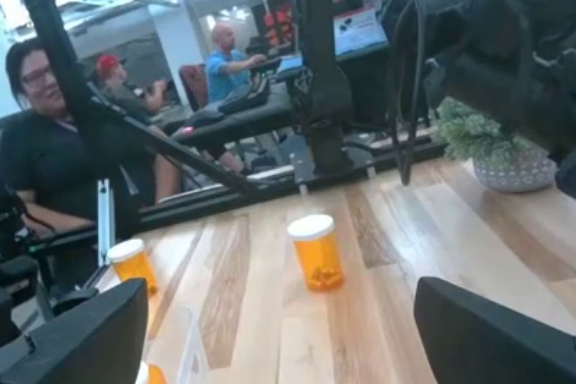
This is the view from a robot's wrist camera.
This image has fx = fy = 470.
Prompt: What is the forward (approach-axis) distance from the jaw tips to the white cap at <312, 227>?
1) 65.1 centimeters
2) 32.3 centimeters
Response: 2

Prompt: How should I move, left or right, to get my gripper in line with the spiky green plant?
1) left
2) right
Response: 2

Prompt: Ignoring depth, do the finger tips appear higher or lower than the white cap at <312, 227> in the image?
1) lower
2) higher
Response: 1

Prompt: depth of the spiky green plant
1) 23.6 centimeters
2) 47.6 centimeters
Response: 2

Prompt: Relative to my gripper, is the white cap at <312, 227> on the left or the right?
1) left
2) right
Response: 2

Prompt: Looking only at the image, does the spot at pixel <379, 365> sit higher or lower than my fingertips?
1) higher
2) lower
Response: 2

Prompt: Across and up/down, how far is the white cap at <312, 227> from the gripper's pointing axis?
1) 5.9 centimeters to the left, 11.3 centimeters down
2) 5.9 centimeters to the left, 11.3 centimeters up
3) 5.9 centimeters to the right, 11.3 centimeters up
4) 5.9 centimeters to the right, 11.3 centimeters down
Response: 4

